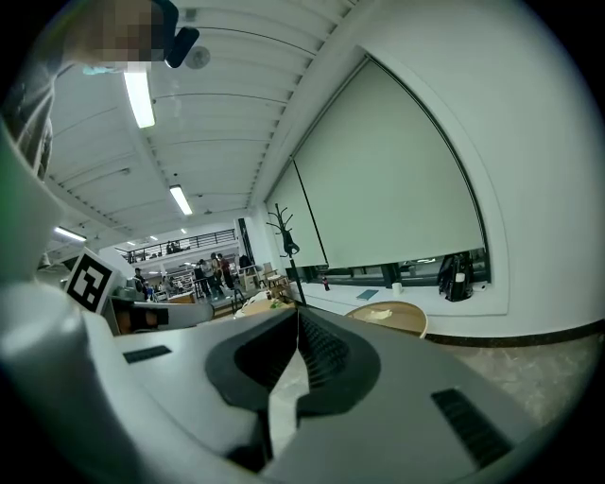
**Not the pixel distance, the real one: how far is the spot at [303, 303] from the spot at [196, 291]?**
4.53 m

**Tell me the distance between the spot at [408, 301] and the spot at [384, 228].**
0.67 m

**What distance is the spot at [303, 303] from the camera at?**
1.78 m

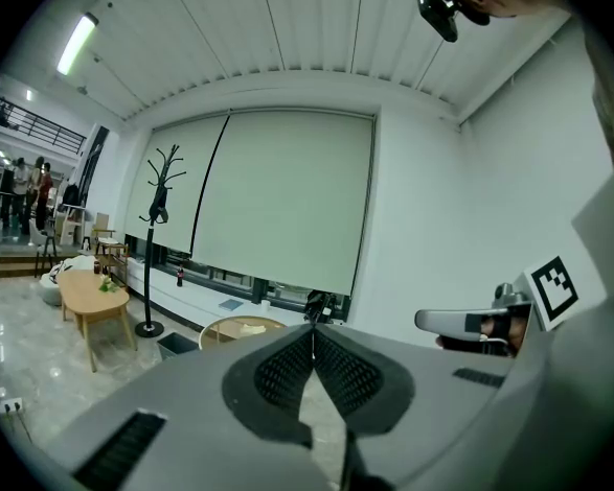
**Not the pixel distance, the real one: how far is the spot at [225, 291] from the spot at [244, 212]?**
0.89 m

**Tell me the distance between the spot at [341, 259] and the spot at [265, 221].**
0.79 m

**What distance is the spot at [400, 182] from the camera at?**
1.16 m

